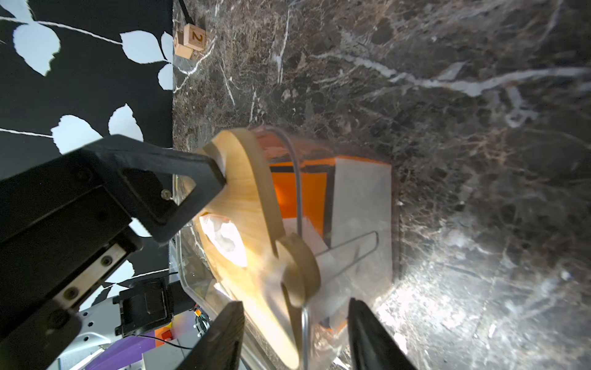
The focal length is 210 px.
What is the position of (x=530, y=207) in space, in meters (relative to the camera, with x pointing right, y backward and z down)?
(0.124, -0.107, 0.008)

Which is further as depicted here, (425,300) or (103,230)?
(425,300)

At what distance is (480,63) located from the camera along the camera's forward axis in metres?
0.118

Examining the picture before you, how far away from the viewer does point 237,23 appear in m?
0.305

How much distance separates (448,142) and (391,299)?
11.4 cm

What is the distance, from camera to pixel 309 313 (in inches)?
3.25

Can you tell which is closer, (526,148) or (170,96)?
(526,148)

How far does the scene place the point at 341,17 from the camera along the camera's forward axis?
181mm

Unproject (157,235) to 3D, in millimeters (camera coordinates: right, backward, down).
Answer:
(-85, -130, 26)

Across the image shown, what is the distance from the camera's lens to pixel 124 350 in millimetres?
705

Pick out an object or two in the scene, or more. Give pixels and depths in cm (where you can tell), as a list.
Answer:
- orange tissue paper [303,191]
- bamboo lid [247,191]: 8.6 cm
- white sheet [223,236]

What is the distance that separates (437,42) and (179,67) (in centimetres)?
57.1

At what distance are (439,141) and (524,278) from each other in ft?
0.271

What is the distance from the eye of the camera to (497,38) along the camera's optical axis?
113 millimetres

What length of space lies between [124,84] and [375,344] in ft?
2.406

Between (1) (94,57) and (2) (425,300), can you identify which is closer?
(2) (425,300)

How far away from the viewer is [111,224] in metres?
0.123

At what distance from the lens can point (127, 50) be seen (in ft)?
1.738
